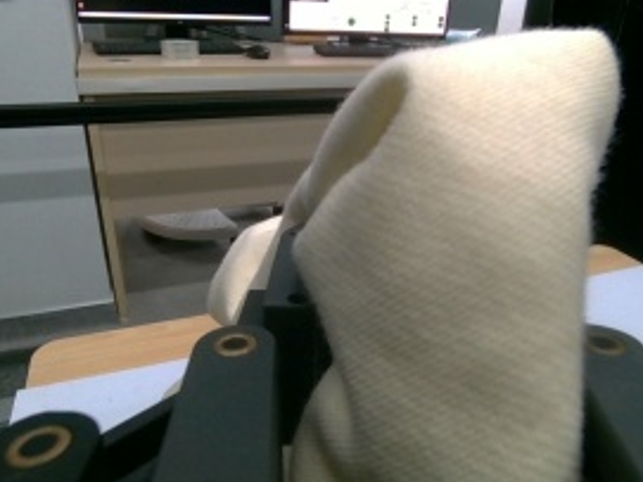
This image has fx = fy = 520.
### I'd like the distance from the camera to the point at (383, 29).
1874 millimeters

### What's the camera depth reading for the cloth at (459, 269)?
60 millimeters

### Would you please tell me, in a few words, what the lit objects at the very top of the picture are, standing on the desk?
Two computer monitors

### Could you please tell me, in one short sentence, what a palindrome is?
A palindrome is a word or phrase that reads the same forwards and backwards.

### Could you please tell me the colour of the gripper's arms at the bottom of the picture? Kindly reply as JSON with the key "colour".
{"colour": "black"}

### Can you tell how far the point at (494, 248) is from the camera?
59 millimeters

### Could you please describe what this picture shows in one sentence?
A dark robotic gripper is holding up a piece of cream fabric, with a wooden table below it and a desk with two monitors in the background.

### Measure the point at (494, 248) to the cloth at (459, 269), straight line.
5 millimeters

